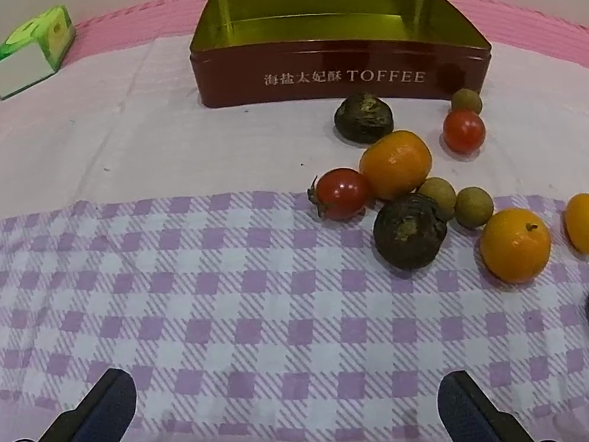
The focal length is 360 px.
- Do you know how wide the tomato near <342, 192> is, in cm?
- 3.0cm.
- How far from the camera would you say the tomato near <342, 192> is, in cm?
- 18.5cm.
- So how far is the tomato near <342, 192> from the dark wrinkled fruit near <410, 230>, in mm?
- 41mm.
